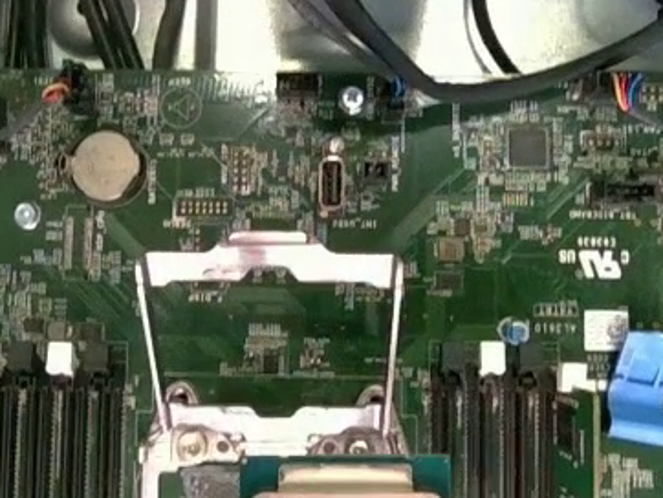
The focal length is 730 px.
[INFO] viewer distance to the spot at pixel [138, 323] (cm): 20.8
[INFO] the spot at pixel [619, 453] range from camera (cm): 20.9
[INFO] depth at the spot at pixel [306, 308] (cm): 20.9
